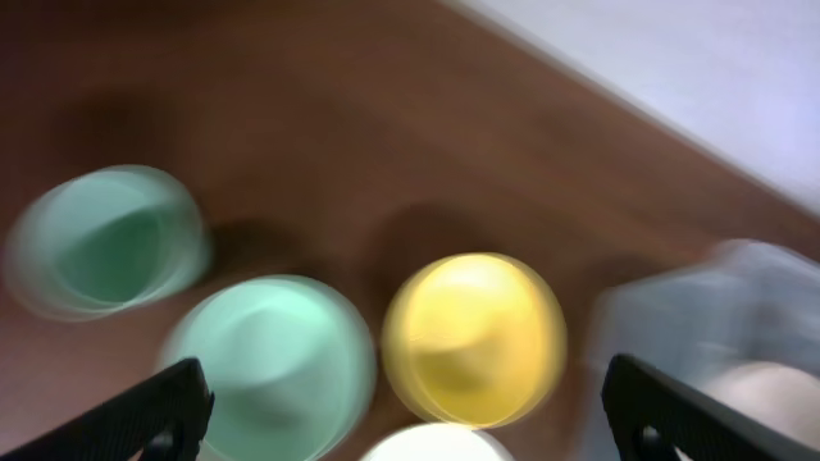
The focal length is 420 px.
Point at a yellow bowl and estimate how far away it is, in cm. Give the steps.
Position in the image: (474, 339)
Edge pixels: (383, 340), (565, 340)
Size in the image = 565 - 383 = 182 px
Real size ~ 16.0 cm
Depth = focal length * real size / size in the image = 420 * 16.0 / 182 = 36.9 cm
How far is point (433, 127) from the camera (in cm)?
37.9
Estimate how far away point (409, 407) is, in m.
0.324
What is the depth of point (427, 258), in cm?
35.2
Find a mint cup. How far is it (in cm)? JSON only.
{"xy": [106, 254], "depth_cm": 30.1}
